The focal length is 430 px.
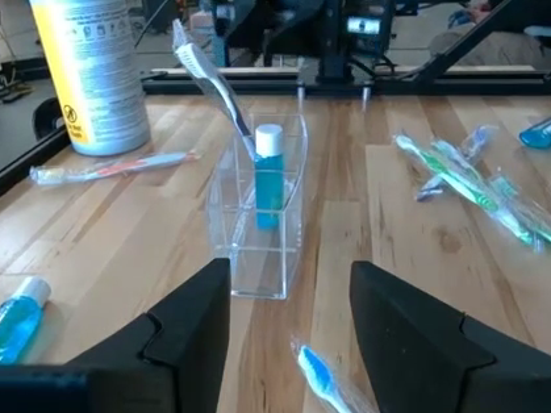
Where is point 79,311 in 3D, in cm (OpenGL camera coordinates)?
(-15.1, -8.1, -31.9)

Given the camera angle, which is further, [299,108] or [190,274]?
[299,108]

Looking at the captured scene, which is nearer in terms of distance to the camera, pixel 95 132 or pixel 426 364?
pixel 426 364

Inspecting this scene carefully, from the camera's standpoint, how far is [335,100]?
0.675 metres

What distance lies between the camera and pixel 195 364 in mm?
66

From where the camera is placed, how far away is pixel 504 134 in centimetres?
52.3

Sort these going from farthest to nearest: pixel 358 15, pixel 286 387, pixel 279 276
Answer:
pixel 358 15 > pixel 279 276 > pixel 286 387

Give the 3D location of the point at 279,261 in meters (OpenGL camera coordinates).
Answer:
(0.003, -0.045, -0.354)

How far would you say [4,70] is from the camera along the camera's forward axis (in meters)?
3.466

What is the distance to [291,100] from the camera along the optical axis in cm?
69.4

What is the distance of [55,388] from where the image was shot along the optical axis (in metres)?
0.034

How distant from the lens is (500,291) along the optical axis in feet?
1.015

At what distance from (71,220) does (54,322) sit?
0.484 feet

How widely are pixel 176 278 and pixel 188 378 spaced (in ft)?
0.954

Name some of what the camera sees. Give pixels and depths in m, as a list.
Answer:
- teal tube (268, 178): 0.371 m
- wrapped toothbrush (212, 92): 0.362 m

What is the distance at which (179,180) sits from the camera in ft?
1.590

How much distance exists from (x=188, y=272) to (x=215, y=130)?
297mm

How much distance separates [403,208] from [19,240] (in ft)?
1.227
